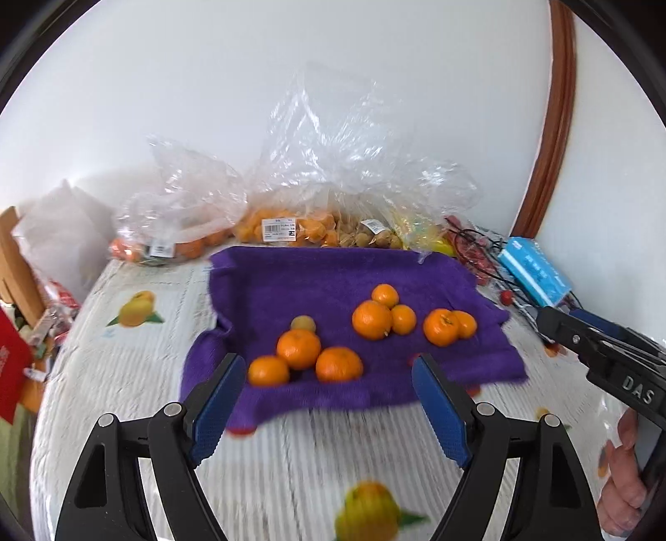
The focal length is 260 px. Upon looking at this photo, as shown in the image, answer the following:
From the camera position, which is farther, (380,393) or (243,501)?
(380,393)

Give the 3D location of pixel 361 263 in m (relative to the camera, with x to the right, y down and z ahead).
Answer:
(0.041, -0.010, 0.371)

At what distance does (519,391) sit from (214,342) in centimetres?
35.4

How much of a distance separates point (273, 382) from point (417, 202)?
27.0cm

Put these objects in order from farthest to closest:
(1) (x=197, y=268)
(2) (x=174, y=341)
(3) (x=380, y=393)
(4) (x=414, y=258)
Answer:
(4) (x=414, y=258) > (1) (x=197, y=268) > (2) (x=174, y=341) > (3) (x=380, y=393)

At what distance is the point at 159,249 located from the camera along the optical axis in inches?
11.91

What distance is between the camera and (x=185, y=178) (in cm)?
26.1

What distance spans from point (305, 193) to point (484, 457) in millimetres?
352

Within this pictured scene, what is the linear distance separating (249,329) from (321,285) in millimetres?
116

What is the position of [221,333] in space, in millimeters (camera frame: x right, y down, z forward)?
(-100, 56, 211)

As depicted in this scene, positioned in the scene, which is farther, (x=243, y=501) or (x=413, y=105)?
(x=413, y=105)

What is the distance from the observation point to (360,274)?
37.0 centimetres

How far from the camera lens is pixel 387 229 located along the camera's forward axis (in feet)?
1.393

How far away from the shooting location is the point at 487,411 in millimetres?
64

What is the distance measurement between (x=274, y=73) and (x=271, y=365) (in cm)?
44.5

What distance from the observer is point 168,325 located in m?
0.253

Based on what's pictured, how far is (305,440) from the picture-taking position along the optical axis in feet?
0.596

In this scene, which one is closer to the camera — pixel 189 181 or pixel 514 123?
pixel 189 181

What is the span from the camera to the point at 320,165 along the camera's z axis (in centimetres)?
23.4

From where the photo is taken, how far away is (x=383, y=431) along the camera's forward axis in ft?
0.644

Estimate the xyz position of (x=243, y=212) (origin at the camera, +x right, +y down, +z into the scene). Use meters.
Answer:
(-0.103, -0.068, 0.280)

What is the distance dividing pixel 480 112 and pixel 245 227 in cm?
54.5

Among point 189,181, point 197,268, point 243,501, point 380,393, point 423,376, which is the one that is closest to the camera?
point 423,376
